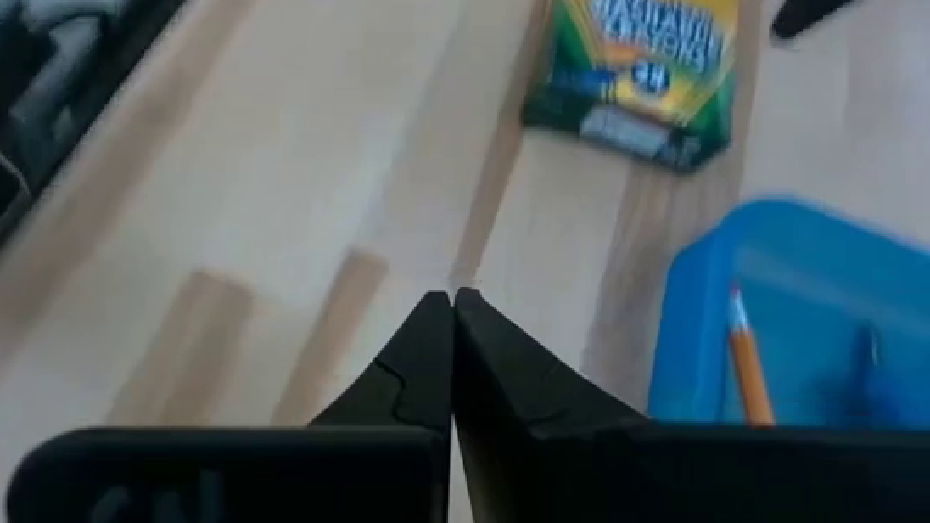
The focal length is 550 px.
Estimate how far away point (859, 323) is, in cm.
20.2
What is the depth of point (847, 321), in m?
0.201
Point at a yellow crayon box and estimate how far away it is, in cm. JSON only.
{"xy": [635, 75], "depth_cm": 19.4}
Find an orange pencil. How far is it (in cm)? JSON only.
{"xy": [740, 337], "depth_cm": 18.5}
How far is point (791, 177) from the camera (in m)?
0.226
